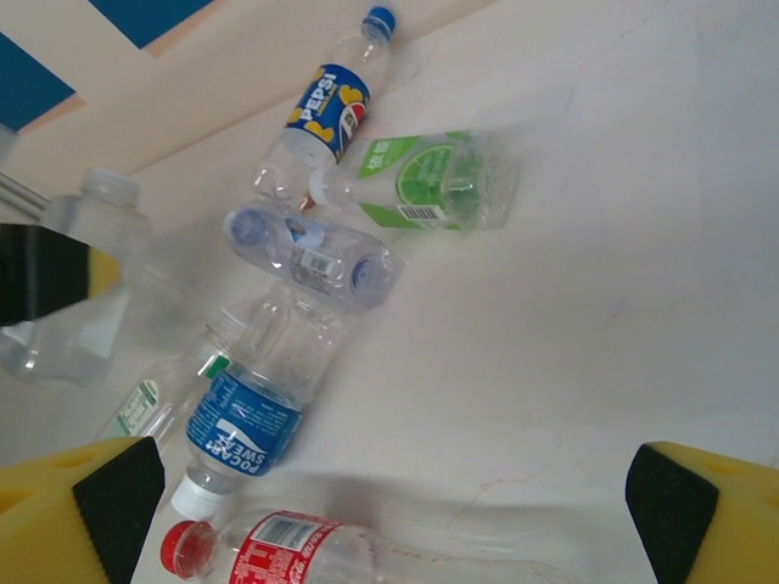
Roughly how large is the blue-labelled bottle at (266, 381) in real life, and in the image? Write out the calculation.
Real size ~ 16.1 cm
Edges: (190, 517), (313, 298)
Apparent size = sqrt((313 - 190)**2 + (517 - 298)**2) = 251 px
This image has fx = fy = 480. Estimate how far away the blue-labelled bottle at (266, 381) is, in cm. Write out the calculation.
Distance from the camera = focal length * real size / apparent size = 480 * 16.1 / 251 = 30.8 cm
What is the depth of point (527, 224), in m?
0.319
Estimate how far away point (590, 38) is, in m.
0.371
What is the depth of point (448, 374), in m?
0.296
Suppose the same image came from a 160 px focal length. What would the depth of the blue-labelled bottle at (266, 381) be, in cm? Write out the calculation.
Distance from the camera = focal length * real size / apparent size = 160 * 16.1 / 251 = 10.3 cm
